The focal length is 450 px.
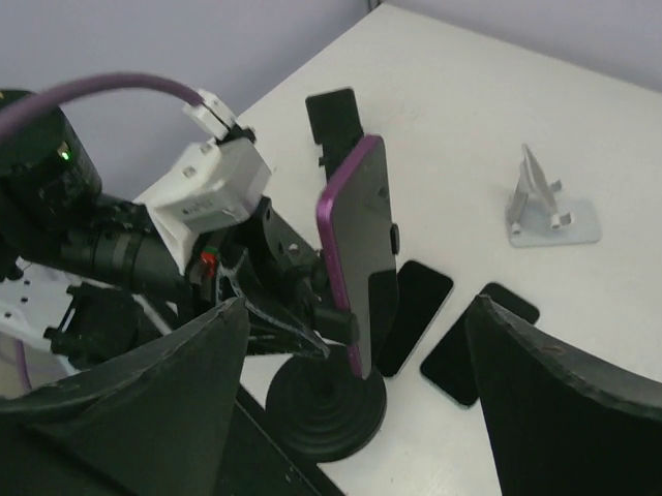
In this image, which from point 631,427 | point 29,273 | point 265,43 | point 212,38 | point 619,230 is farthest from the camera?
point 265,43

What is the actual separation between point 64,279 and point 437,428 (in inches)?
16.67

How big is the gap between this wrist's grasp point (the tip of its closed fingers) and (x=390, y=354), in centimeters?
37.9

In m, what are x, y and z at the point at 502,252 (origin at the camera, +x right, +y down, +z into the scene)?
(0.217, 0.006, 0.550)

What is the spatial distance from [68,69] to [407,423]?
682mm

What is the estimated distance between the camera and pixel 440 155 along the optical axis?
2.170 ft

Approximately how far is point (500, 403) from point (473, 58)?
2.563ft

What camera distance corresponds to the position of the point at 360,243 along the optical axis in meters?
0.235

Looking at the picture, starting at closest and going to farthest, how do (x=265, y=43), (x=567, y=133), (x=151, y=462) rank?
1. (x=151, y=462)
2. (x=567, y=133)
3. (x=265, y=43)

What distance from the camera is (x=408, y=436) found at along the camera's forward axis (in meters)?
0.464

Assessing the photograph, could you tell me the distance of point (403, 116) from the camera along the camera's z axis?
2.385 feet

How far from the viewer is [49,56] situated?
2.163 feet

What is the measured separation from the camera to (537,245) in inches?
21.23

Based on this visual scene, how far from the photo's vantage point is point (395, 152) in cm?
68.7

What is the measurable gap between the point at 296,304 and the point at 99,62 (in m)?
0.605

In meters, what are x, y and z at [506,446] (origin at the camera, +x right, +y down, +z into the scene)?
(0.044, 0.050, 0.108)

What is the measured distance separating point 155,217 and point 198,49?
0.667m

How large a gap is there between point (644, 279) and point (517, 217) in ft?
0.523

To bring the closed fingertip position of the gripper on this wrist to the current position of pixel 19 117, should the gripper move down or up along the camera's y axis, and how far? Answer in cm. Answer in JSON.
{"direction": "up", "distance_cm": 7.7}

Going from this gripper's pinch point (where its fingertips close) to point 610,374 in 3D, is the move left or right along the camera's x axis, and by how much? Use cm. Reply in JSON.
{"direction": "right", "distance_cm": 4.3}

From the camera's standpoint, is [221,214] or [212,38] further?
[212,38]

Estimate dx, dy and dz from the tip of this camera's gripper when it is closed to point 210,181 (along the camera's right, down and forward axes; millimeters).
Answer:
(-65, -50, 61)

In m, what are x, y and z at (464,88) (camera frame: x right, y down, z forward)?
(0.224, -0.266, 0.729)

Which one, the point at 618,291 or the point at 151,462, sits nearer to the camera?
the point at 151,462

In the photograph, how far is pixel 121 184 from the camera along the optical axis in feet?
2.643

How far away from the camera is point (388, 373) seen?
498mm

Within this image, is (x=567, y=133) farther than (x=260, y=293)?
Yes
